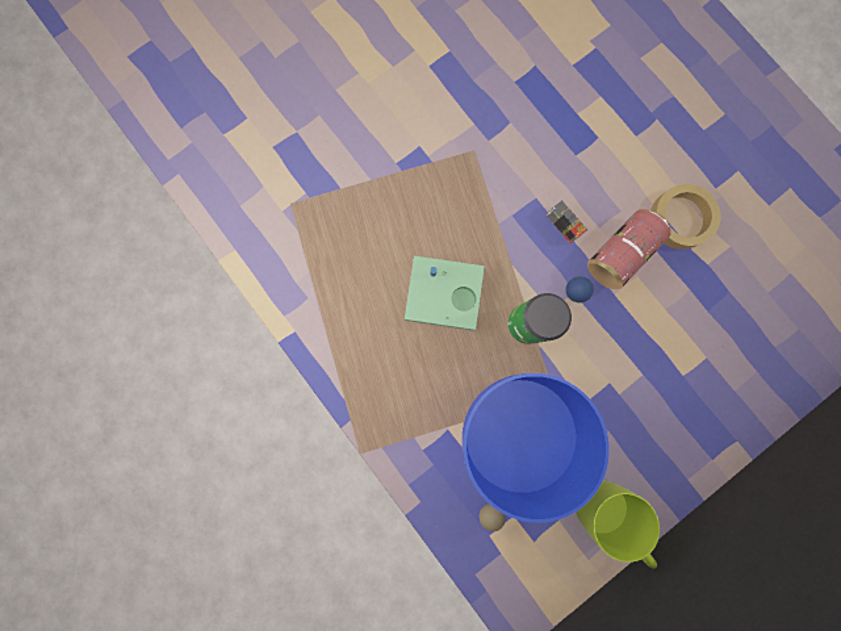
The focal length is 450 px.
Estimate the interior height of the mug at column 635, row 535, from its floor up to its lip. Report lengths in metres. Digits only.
0.086
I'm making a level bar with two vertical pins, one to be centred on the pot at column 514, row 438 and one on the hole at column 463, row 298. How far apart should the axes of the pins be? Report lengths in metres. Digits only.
0.234
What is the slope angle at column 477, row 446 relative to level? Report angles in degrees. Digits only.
0
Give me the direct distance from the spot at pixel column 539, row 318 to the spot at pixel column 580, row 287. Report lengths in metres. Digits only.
0.133
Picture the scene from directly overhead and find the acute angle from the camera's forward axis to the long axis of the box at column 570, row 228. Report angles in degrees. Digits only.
38
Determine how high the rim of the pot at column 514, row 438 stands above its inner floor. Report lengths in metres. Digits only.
0.094
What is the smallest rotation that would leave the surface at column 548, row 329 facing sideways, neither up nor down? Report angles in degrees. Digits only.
90
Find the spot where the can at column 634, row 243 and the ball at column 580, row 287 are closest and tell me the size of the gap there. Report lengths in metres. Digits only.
0.016
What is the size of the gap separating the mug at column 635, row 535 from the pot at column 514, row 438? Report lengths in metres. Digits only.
0.020
